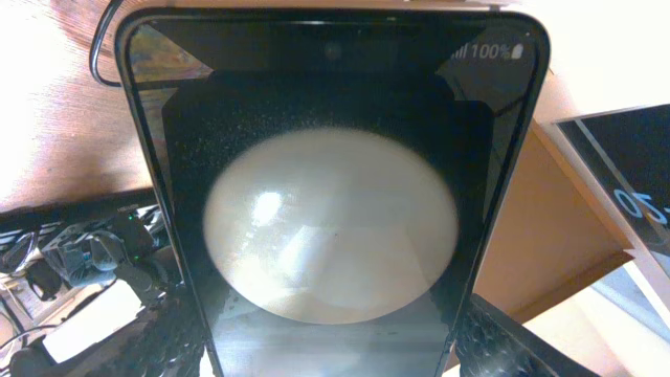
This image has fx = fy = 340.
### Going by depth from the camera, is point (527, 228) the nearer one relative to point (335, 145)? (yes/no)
no

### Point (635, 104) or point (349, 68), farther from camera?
point (635, 104)

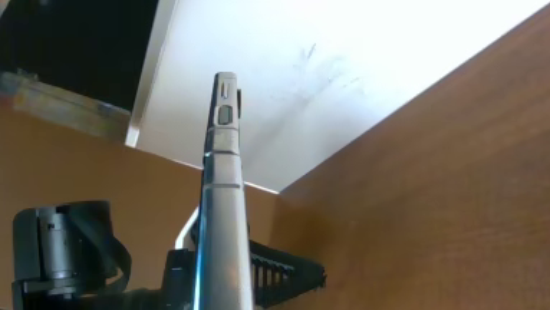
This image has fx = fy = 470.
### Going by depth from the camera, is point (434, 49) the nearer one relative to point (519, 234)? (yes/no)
no

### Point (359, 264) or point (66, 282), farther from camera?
point (359, 264)

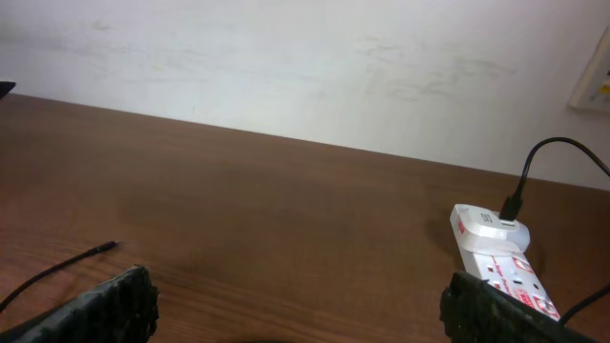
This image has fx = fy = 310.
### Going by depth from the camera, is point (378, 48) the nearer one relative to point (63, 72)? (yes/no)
yes

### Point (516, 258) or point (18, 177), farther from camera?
point (18, 177)

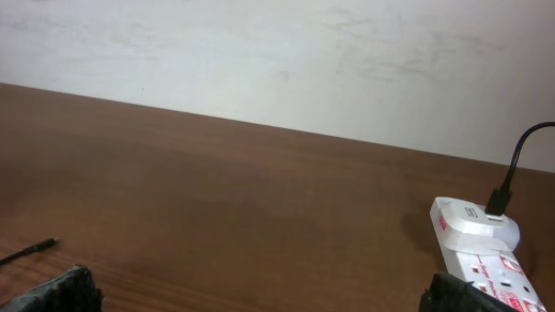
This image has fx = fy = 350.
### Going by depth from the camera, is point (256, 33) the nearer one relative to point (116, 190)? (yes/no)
no

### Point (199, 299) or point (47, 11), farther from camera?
point (47, 11)

